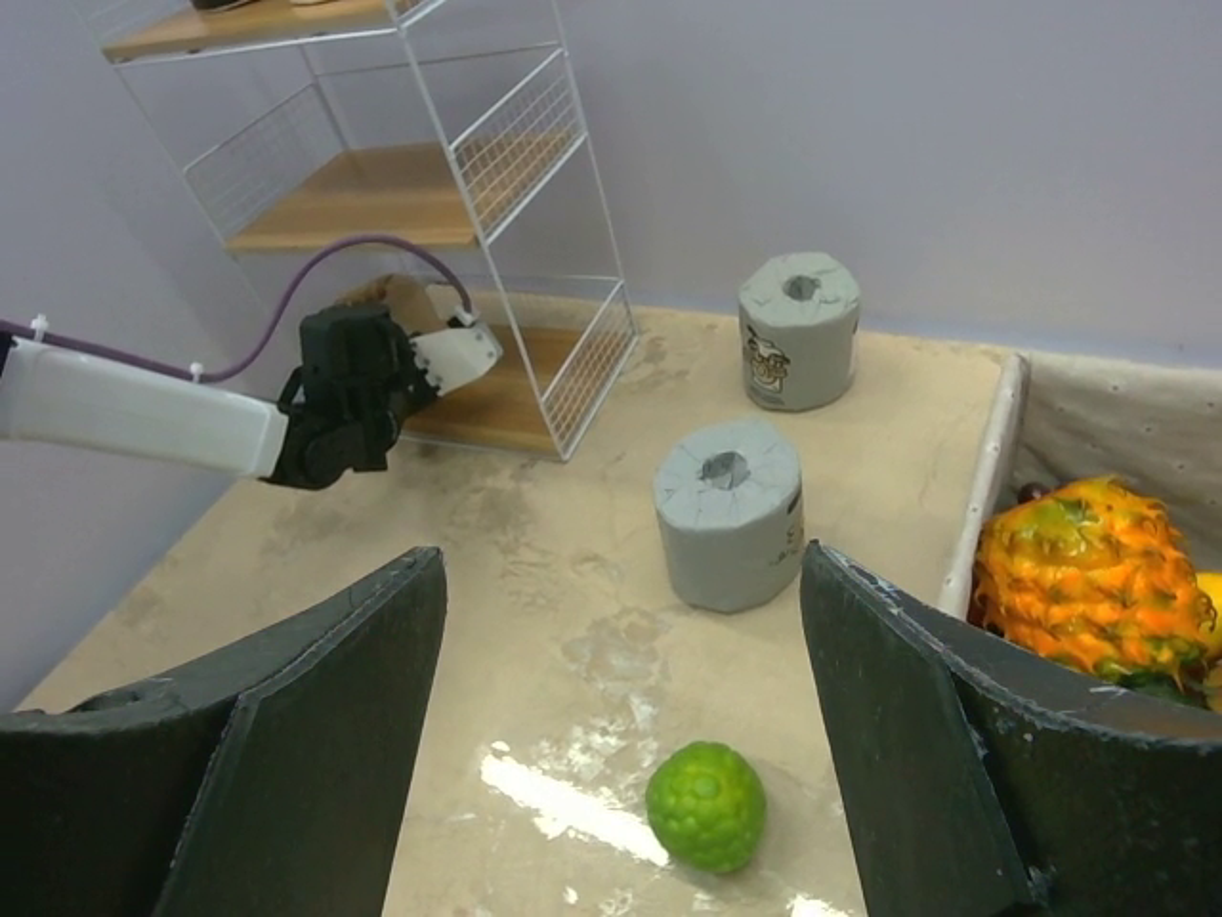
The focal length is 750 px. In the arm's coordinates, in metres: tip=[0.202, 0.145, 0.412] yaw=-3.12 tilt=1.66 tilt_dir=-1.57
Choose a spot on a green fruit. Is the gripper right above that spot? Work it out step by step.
Green fruit: at (707, 807)
Spot straight below the gripper: below the image
Offset right in the image ≈ -0.028 m
Offset up in the image ≈ 0.077 m
Image right, in the arm's axes = (cos(yaw), sin(yaw)) = (cos(-3.12), sin(-3.12)) = (-1.000, -0.022)
Image up, in the arm's axes = (-sin(yaw), cos(yaw)) = (0.022, -1.000)
Move = offset right × image right + offset up × image up = -0.028 × (-1.000, -0.022) + 0.077 × (0.022, -1.000) = (0.030, -0.076) m
Goal = tip + move = (0.202, 0.145) + (0.030, -0.076) = (0.232, 0.069) m
Length of the move = √(0.030² + (-0.076)²) = 0.082 m
Lined up (within 0.02 m)? 0.082 ≥ 0.02, so no
